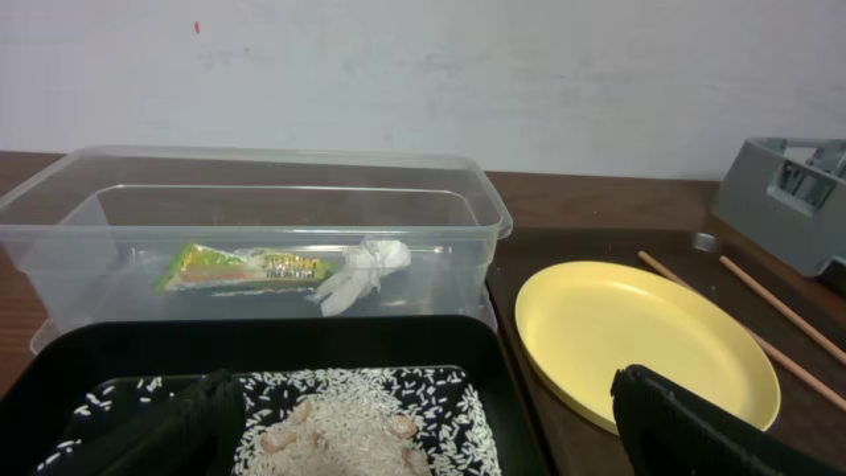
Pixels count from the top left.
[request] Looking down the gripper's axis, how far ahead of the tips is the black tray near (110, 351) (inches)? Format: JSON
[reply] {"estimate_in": 5}
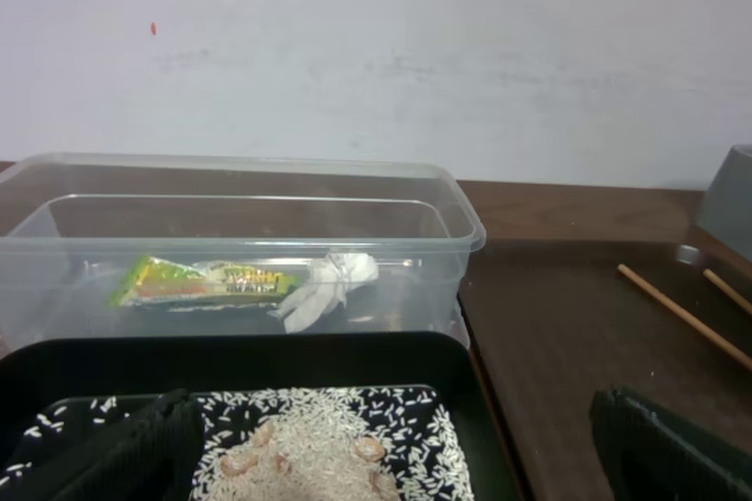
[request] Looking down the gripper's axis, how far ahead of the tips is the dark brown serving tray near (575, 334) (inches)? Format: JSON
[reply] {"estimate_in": 9}
